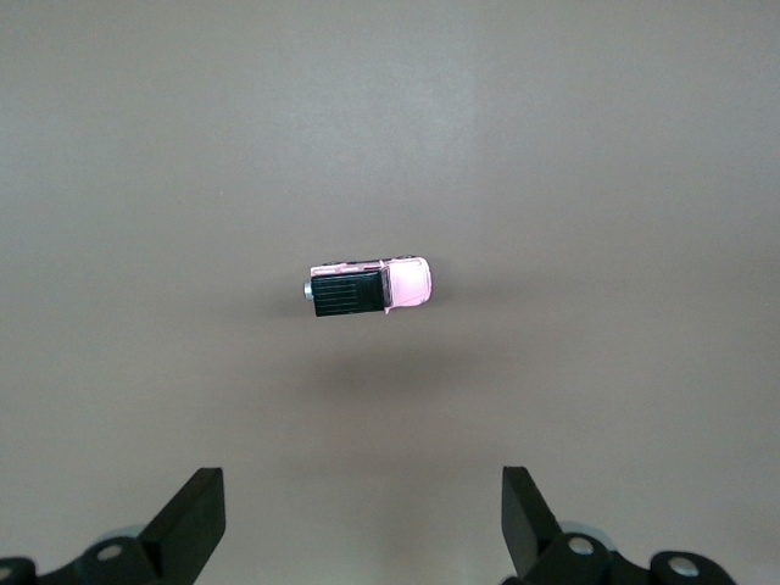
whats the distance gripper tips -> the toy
32.2 centimeters
